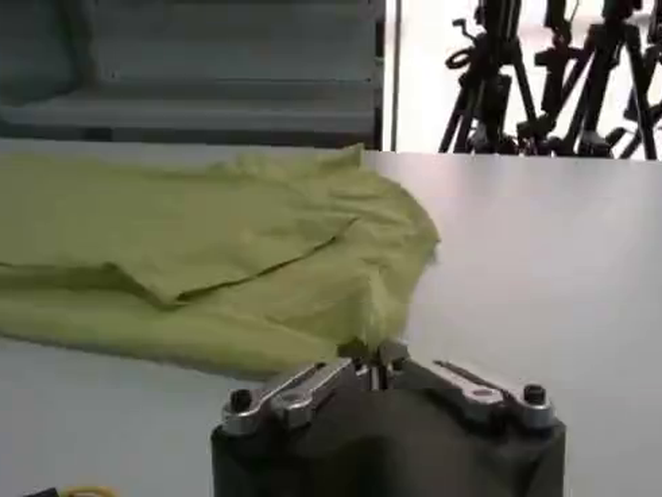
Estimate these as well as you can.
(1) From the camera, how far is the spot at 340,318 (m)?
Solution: around 0.260 meters
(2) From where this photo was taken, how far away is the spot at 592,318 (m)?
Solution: around 0.256 meters
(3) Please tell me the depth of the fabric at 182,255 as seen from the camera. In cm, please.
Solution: around 33.8 centimeters
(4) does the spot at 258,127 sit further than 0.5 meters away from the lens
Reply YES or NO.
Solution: YES
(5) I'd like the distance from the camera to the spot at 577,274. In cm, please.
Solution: around 29.6 centimeters
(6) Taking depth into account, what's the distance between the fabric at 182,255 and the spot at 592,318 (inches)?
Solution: around 11.1 inches
